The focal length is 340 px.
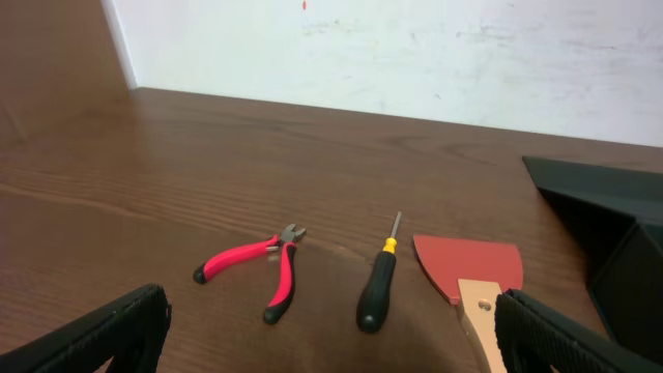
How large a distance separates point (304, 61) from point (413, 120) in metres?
0.215

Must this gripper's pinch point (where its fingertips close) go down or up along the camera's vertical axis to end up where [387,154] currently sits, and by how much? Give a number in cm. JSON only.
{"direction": "up", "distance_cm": 8.1}

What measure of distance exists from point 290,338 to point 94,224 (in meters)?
0.251

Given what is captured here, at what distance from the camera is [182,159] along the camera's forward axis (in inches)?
18.15

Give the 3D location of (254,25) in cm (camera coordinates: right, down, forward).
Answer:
(-13.4, -27.2, 56.1)

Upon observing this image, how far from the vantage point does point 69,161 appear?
0.450 m

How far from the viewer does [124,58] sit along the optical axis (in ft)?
2.106

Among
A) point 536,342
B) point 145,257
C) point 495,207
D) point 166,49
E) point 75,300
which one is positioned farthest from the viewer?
point 166,49

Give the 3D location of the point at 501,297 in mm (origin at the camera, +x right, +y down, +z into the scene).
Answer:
(48, 31, 95)

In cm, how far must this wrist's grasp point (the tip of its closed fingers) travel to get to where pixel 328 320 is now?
18.3

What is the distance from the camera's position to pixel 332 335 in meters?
0.254

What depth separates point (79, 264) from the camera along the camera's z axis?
0.303 meters

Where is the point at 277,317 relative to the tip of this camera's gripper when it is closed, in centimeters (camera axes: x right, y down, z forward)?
(-4.3, 6.7, 16.5)

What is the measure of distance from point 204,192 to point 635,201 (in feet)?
1.693

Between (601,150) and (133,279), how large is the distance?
0.633 metres

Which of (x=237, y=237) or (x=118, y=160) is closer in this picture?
(x=237, y=237)

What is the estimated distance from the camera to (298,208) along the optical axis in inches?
14.94

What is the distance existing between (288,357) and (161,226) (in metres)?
0.201

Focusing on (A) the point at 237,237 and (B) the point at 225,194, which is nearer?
(A) the point at 237,237

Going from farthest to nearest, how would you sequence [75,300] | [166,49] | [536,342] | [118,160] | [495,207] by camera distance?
[166,49], [118,160], [495,207], [75,300], [536,342]

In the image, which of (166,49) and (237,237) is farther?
(166,49)

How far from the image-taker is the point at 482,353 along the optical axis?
0.236 meters

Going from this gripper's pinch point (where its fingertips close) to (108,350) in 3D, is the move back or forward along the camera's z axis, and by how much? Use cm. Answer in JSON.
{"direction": "back", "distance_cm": 2.4}

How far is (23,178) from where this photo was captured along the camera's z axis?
41.3 cm

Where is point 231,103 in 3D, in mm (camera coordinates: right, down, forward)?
(-192, -158, 630)

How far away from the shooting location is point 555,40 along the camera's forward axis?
476mm

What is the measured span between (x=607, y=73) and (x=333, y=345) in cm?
54.4
